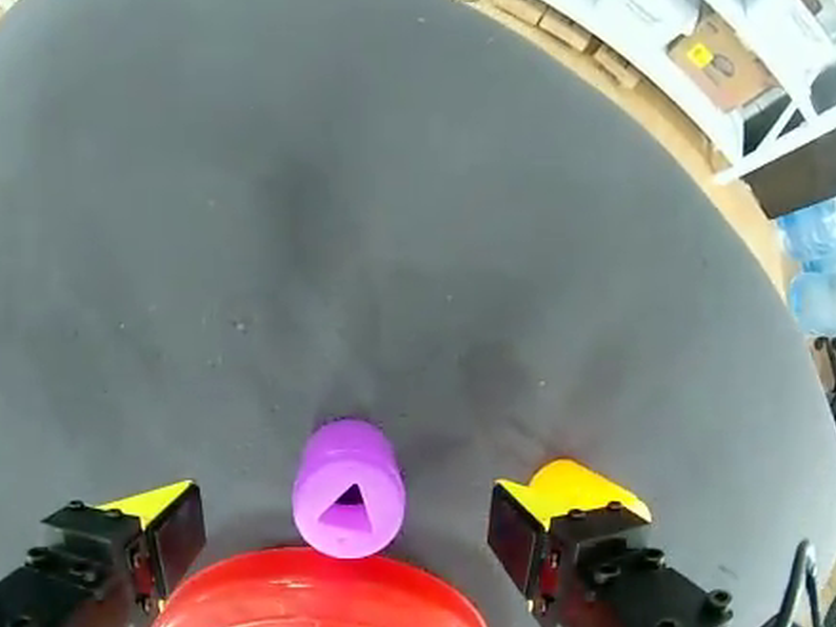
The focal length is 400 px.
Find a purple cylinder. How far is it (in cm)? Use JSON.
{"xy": [347, 485], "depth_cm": 9.8}
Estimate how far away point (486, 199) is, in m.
0.153
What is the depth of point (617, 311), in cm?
15.3
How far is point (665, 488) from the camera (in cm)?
15.1
